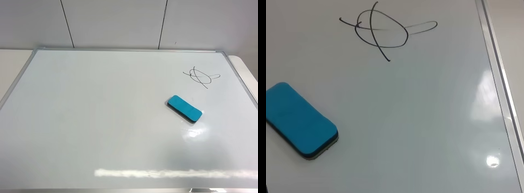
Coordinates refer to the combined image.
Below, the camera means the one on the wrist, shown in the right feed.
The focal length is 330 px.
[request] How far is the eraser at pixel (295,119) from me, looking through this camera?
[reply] 15.6 inches
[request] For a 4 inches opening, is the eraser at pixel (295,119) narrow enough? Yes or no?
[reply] yes
